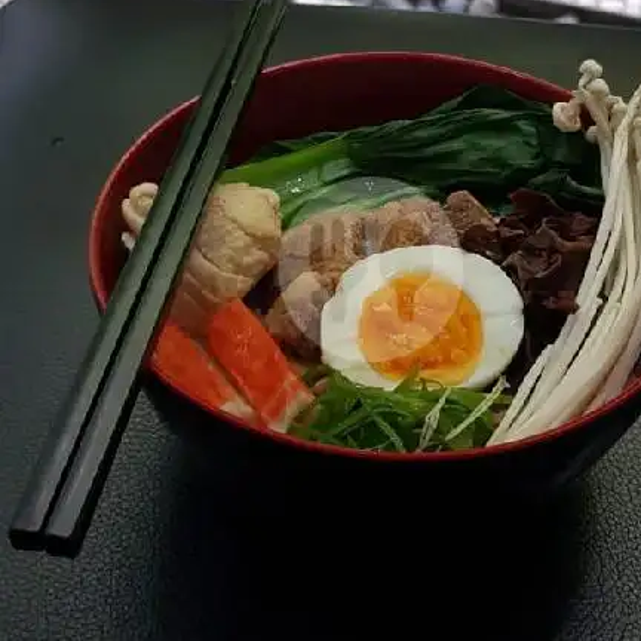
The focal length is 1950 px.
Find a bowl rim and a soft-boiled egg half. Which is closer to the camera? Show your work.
Bowl rim: pixel (408, 456), depth ≈ 46.1 cm
Soft-boiled egg half: pixel (423, 319), depth ≈ 55.1 cm
Compare the depths: 46.1 < 55.1
Closer: bowl rim
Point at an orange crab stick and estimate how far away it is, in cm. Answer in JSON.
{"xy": [255, 365], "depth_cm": 52.2}
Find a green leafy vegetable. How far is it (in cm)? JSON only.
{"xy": [432, 158], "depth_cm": 58.5}
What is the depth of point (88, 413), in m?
0.41
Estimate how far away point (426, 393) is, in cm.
51.3
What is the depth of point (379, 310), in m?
0.55
